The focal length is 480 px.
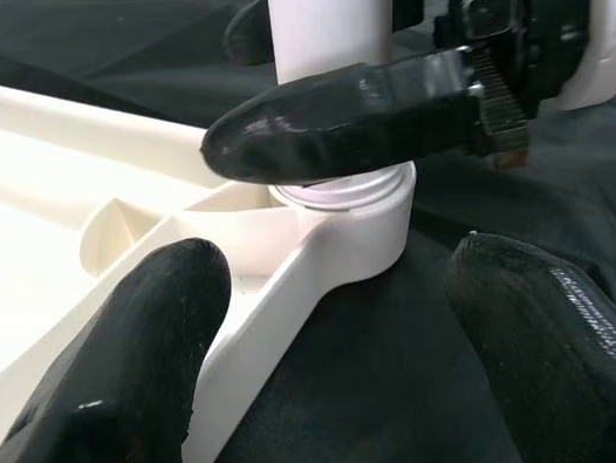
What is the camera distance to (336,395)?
5.56 inches

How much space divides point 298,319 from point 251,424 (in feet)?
0.114

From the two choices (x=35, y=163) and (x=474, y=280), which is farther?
(x=35, y=163)

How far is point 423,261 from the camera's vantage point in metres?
0.179

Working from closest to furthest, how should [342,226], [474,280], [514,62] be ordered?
[474,280] < [514,62] < [342,226]

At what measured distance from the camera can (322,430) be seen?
0.134 meters

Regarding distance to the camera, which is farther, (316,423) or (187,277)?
(316,423)

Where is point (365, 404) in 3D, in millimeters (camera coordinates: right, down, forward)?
(17, 51, 139)

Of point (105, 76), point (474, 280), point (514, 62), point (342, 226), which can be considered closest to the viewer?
point (474, 280)

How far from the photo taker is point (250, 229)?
0.154 meters

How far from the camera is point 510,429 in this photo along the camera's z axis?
76 millimetres

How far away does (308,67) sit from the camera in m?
0.127

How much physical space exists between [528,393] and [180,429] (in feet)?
0.172

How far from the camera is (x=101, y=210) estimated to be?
0.574 feet

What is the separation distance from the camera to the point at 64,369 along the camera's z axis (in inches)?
2.36

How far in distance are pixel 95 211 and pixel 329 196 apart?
93mm

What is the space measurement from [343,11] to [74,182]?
144 mm

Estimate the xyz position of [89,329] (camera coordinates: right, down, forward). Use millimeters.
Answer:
(-31, 14, 67)

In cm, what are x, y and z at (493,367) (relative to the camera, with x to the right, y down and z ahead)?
(3.1, 2.3, 8.0)

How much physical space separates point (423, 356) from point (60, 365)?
11.4 centimetres

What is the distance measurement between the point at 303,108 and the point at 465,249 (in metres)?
0.045

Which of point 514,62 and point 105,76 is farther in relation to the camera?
point 105,76

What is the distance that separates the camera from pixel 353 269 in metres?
0.164
